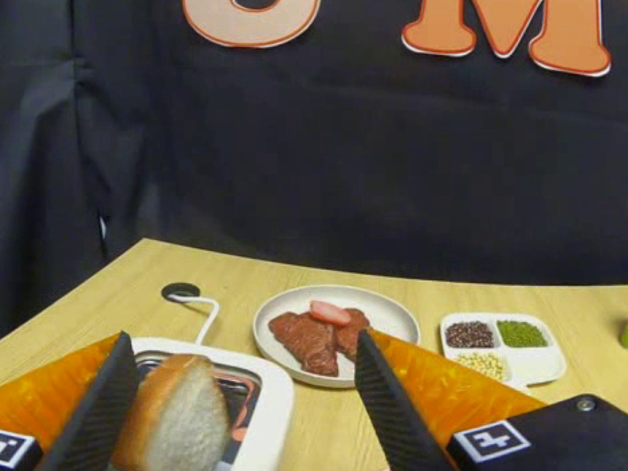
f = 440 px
**Question:** Is the seasoning tray at (x=503, y=346) less than 20 cm out from the lens? (Y/N)
**Answer:** N.

**Question:** Does the meat plate at (x=336, y=330) lie farther from the camera than point (x=333, y=183)? (Y/N)
**Answer:** N.

**Question:** What's the distance to point (x=321, y=168) from the camera position? Reply in plain English.
**Answer:** Approximately 80.7 cm.

**Question:** Point (x=224, y=177) — depth? Reply in plain English.
**Answer:** Estimated at 88.0 cm.

**Question:** Range to point (x=67, y=279)? Reply in plain English.
**Answer:** 91.9 cm.

